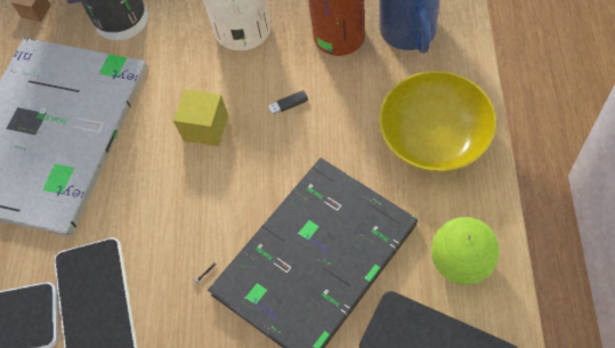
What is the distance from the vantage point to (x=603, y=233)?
1456mm

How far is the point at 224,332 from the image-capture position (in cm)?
74.9

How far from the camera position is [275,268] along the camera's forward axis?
0.759 m

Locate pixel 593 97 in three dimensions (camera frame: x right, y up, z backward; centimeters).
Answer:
(75.0, 20.2, -179.2)

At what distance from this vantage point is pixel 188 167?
0.849 m

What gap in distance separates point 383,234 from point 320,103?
0.658 ft

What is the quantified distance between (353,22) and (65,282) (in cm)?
44.1

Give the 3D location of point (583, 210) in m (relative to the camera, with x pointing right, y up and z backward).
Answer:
(0.642, -0.084, -1.581)

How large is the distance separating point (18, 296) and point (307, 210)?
321 mm

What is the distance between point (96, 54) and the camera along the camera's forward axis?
0.924 meters

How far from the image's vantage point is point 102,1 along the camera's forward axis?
0.887 meters

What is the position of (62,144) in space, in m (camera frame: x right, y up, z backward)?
(-0.287, 0.034, -0.864)

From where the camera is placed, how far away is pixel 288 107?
870mm

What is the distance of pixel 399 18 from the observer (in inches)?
33.65

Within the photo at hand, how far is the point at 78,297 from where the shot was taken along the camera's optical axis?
0.775 m
